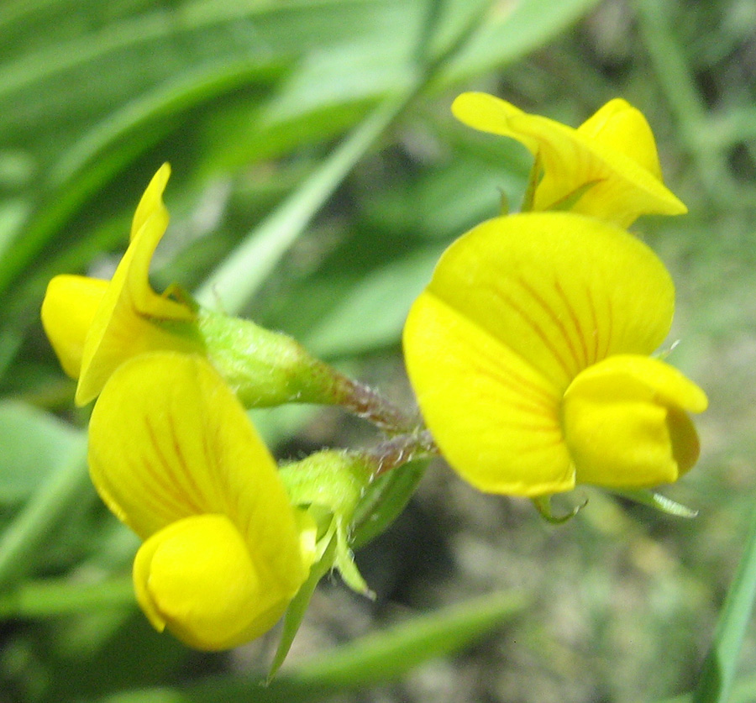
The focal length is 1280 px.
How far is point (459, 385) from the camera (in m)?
0.053
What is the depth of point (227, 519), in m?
0.056
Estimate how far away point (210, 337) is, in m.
0.064
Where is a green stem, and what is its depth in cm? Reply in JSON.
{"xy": [401, 451], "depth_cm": 6.2}
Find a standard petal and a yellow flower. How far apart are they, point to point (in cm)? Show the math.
Standard petal: at (557, 291), depth ≈ 5.5 cm
Yellow flower: at (550, 359), depth ≈ 5.6 cm
Difference across the image ≈ 0.3 cm
Depth difference = 5.6 - 5.5 = 0.1 cm
Total distance = √(difference across the image² + depth difference²) = √(0.3² + 0.1²) = 0.3 cm
